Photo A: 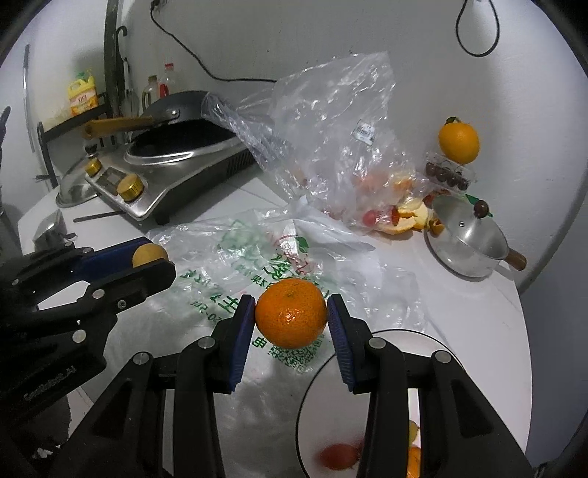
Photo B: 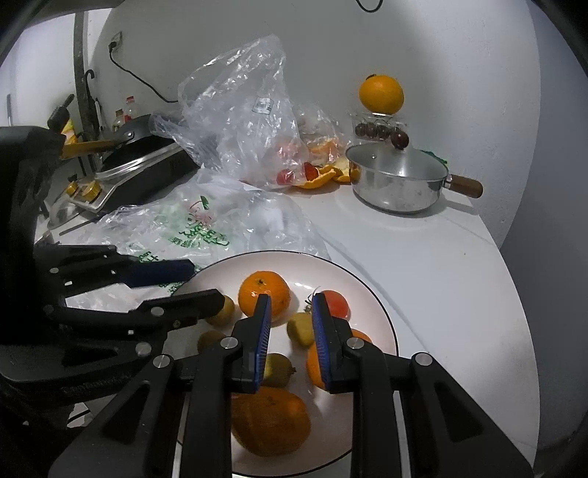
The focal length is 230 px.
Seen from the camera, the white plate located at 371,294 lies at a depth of 160 millimetres.
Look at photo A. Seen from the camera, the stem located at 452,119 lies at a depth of 345 millimetres.
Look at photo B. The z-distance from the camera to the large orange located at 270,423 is 84 millimetres.
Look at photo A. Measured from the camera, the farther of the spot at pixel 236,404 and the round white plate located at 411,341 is the round white plate located at 411,341.
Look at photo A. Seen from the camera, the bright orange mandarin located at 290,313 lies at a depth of 105 millimetres.
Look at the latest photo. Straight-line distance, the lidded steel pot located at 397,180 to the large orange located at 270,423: 286 millimetres.
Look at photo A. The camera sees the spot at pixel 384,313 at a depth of 223 millimetres.
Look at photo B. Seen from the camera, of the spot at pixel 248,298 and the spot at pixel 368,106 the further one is the spot at pixel 368,106.
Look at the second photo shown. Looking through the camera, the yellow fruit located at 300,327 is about 152 millimetres away.
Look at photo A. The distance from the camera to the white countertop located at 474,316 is 232 millimetres.
